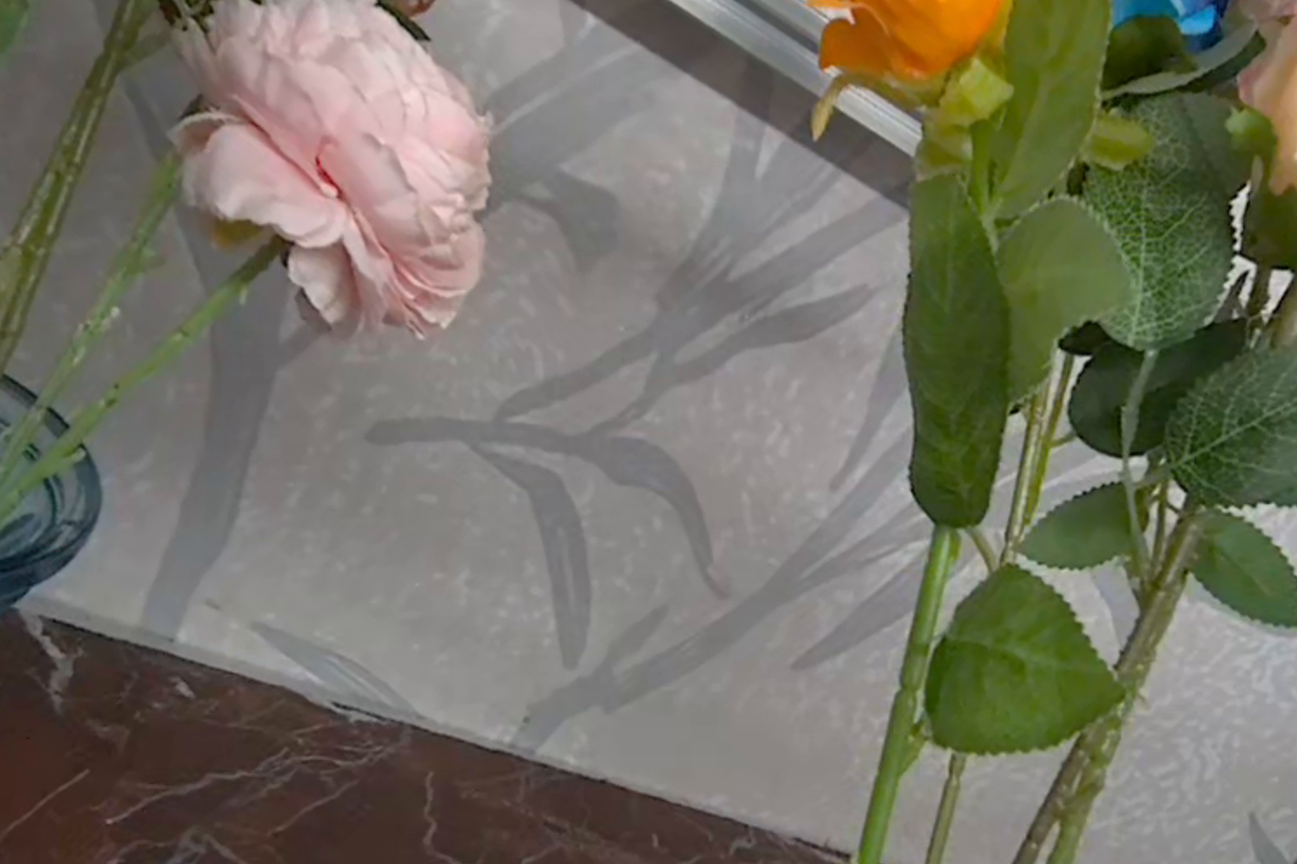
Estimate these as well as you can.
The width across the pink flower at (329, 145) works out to 50 millimeters.
